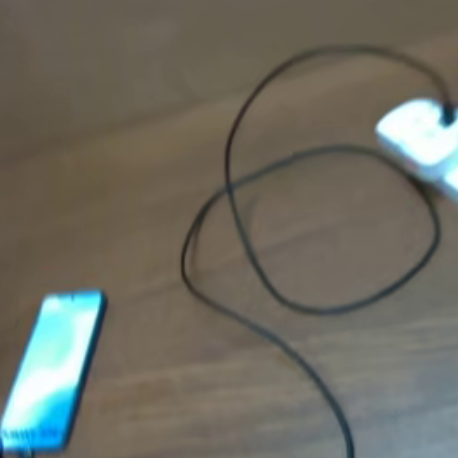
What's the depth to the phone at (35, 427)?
50.5 cm
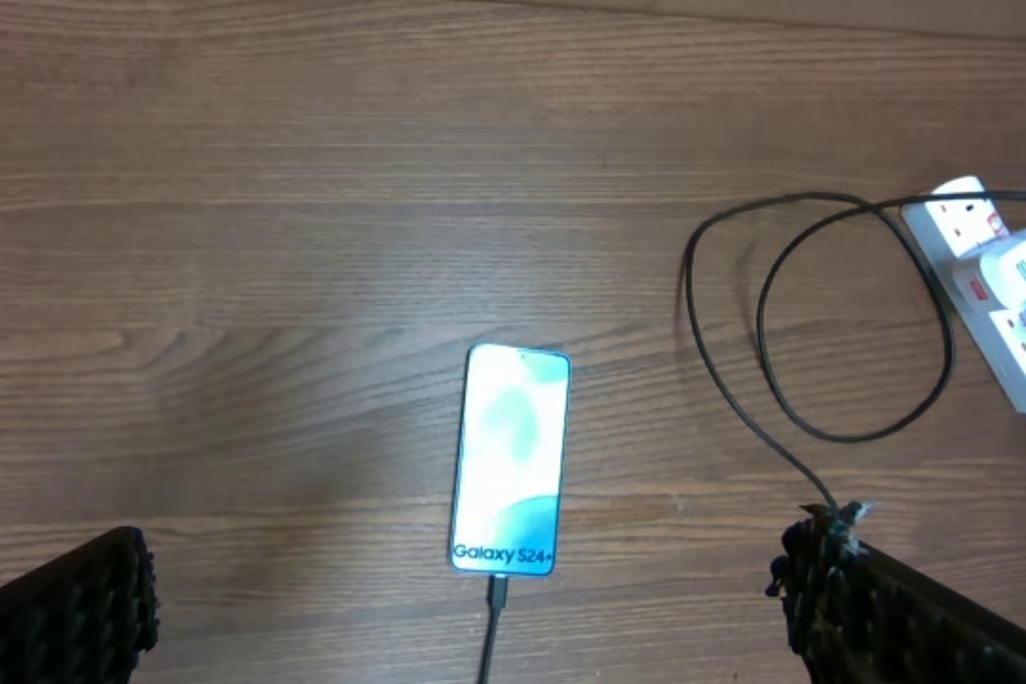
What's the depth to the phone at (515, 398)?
44.4 cm
